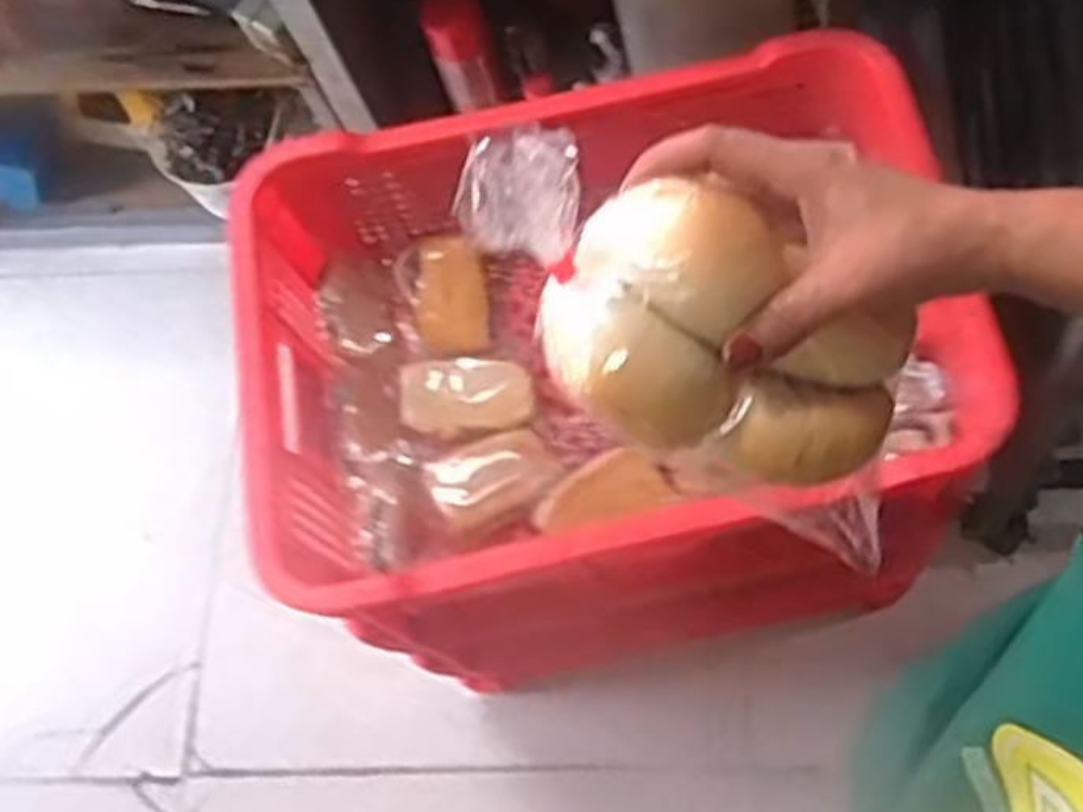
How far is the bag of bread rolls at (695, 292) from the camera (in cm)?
45.6
